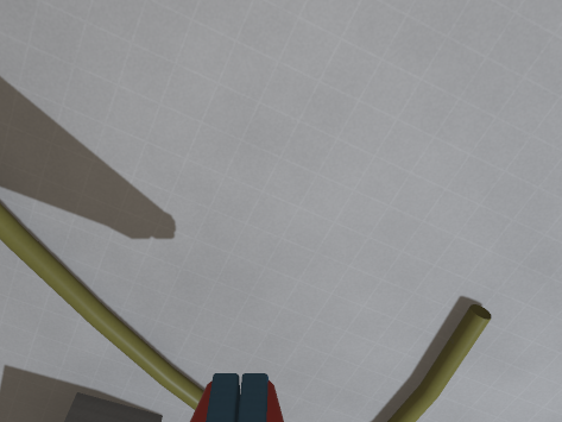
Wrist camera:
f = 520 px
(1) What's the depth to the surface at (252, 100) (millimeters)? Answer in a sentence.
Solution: The depth is 122 mm.
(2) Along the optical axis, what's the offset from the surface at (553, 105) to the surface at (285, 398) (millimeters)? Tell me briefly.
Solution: Around 46 mm deeper.
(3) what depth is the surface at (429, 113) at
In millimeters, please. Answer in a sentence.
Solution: That's 123 mm.
